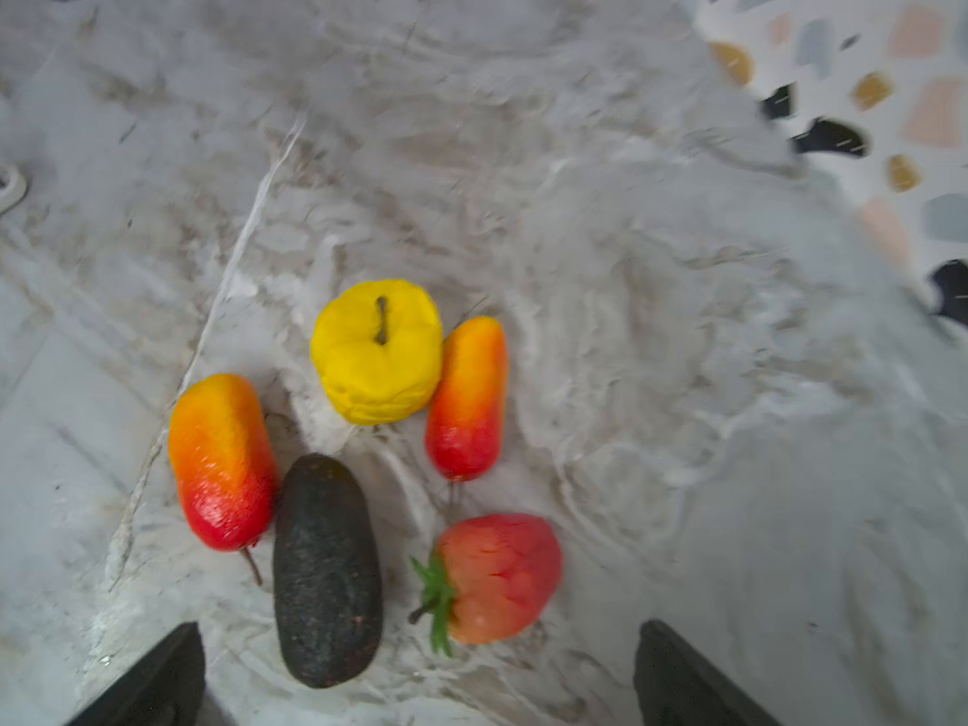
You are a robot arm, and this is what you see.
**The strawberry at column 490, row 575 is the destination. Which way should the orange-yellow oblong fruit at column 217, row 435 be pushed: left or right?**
right

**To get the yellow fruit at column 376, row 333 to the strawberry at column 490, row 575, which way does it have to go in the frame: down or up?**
down

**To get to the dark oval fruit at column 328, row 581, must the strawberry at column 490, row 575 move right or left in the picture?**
left

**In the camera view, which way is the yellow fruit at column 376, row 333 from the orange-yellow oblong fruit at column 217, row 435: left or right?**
right

